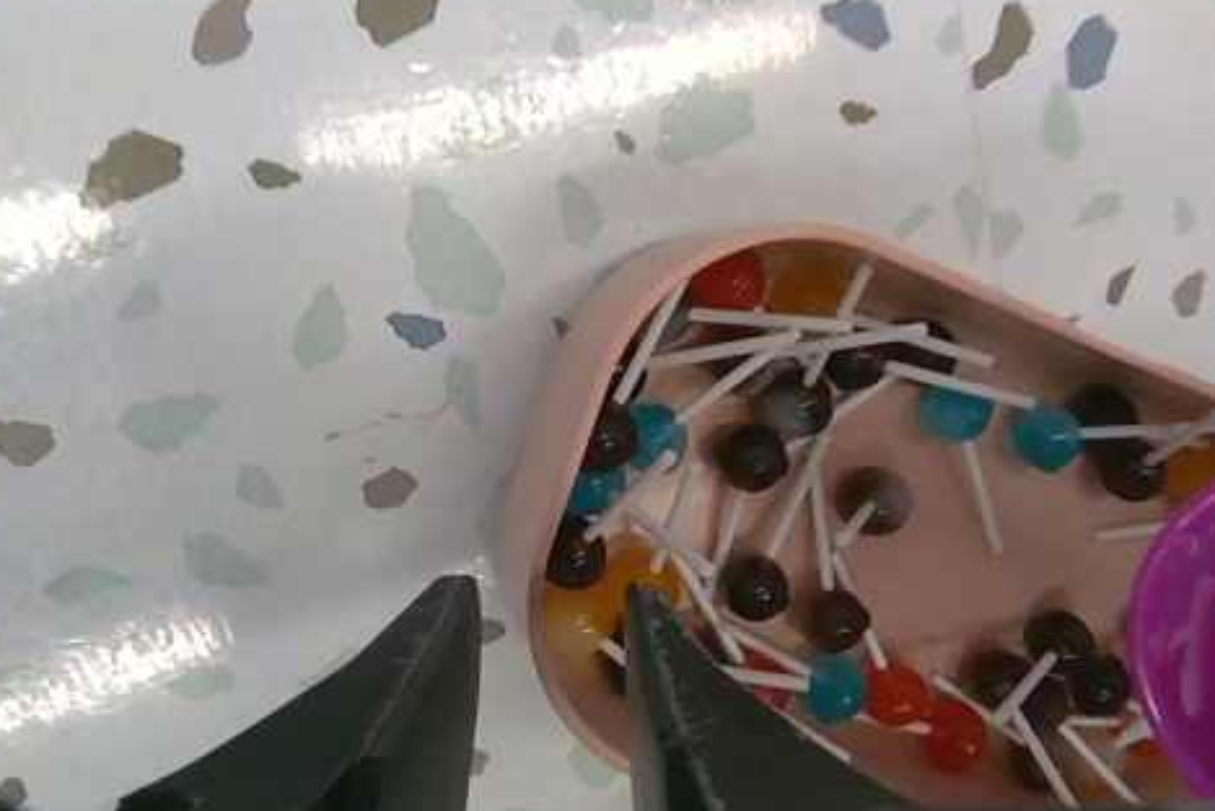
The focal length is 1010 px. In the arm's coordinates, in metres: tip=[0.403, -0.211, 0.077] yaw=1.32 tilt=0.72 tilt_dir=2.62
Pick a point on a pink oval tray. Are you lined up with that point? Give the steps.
Pink oval tray: at (537, 581)
Where the gripper would land if it went straight down: (528, 566)
Gap right in the image ≈ 0.002 m
Gap up in the image ≈ -0.003 m
Image right, in the arm's axes = (cos(yaw), sin(yaw)) = (cos(1.32), sin(1.32)) = (0.248, 0.969)
Image up, in the arm's axes = (-sin(yaw), cos(yaw)) = (-0.969, 0.248)
Move = gap right * image right + gap up * image up = 0.002 * (0.248, 0.969) + (-0.003) * (-0.969, 0.248) = (0.003, 0.001) m
New position = tip + move = (0.403, -0.211) + (0.003, 0.001) = (0.406, -0.210) m
Length of the move = sqrt(0.003^2 + 0.001^2) = 0.003 m
Lined up (within 0.02 m)? 0.003 < 0.02, so yes
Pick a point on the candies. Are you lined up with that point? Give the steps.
Candies: at (755, 586)
Where the gripper would land if it went straight down: (528, 566)
Gap right in the image ≈ 0.052 m
Gap up in the image ≈ -0.016 m
Image right, in the arm's axes = (cos(yaw), sin(yaw)) = (cos(1.32), sin(1.32)) = (0.248, 0.969)
Image up, in the arm's axes = (-sin(yaw), cos(yaw)) = (-0.969, 0.248)
Move = gap right * image right + gap up * image up = 0.052 * (0.248, 0.969) + (-0.016) * (-0.969, 0.248) = (0.028, 0.046) m
New position = tip + move = (0.403, -0.211) + (0.028, 0.046) = (0.431, -0.165) m
Length of the move = sqrt(0.028^2 + 0.046^2) = 0.054 m
Lined up (within 0.02 m)? 0.054 >= 0.02, so no
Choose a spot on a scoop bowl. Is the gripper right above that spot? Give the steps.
Scoop bowl: at (1200, 620)
Where the gripper would land if it went straight down: (528, 566)
Gap right in the image ≈ 0.078 m
Gap up in the image ≈ 0.003 m
Image right, in the arm's axes = (cos(yaw), sin(yaw)) = (cos(1.32), sin(1.32)) = (0.248, 0.969)
Image up, in the arm's axes = (-sin(yaw), cos(yaw)) = (-0.969, 0.248)
Move = gap right * image right + gap up * image up = 0.078 * (0.248, 0.969) + 0.003 * (-0.969, 0.248) = (0.016, 0.076) m
New position = tip + move = (0.403, -0.211) + (0.016, 0.076) = (0.419, -0.135) m
Length of the move = sqrt(0.016^2 + 0.076^2) = 0.078 m
Lined up (within 0.02 m)? 0.078 >= 0.02, so no
